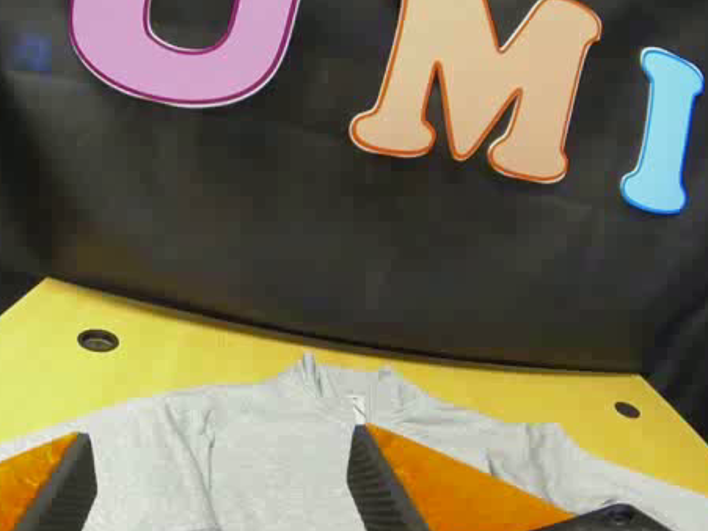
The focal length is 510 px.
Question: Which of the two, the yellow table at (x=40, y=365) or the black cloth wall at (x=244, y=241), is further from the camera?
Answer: The black cloth wall.

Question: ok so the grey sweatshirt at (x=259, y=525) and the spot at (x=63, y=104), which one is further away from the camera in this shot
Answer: The spot at (x=63, y=104).

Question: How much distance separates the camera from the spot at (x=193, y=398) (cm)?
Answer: Roughly 47.6 cm.

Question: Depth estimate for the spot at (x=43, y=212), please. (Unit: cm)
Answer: Roughly 57.6 cm.

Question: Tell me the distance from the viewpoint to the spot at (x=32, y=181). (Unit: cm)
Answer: Roughly 55.0 cm.

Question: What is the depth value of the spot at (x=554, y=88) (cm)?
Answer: Roughly 58.9 cm.

